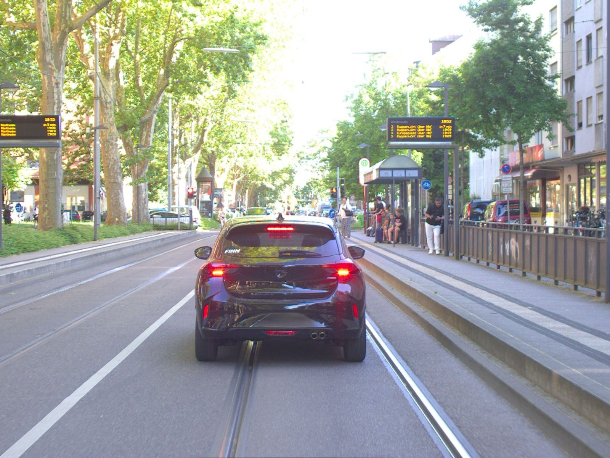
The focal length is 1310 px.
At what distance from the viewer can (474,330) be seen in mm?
14246

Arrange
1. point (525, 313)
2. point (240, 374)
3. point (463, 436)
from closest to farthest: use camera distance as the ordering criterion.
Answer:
point (463, 436), point (240, 374), point (525, 313)

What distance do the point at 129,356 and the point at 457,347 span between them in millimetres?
3468

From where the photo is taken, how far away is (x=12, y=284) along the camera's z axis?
77.0ft

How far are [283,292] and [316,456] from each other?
158 inches

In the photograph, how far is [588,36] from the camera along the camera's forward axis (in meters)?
61.1

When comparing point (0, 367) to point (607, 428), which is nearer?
point (607, 428)

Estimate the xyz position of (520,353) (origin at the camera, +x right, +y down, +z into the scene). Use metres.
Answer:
(1.85, 1.06, 11.24)

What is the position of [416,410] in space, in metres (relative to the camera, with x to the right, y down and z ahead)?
(0.85, 1.38, 10.02)

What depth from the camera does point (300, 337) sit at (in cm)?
1204

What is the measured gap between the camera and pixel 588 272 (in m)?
19.7

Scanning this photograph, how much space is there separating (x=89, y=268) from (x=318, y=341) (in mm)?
19664

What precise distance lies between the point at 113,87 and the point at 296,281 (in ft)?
176

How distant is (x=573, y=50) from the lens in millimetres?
64032

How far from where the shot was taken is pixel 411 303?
64.1 feet

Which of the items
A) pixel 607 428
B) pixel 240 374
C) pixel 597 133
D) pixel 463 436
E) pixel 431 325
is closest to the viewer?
pixel 607 428

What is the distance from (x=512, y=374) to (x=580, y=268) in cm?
973

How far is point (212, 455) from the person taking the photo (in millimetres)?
8133

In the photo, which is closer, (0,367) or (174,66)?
(0,367)

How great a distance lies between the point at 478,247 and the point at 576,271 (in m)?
10.9

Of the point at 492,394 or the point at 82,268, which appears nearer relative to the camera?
the point at 492,394

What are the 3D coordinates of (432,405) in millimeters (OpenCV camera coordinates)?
(1005, 1382, 10334)

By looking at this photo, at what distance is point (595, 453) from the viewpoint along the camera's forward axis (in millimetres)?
7514
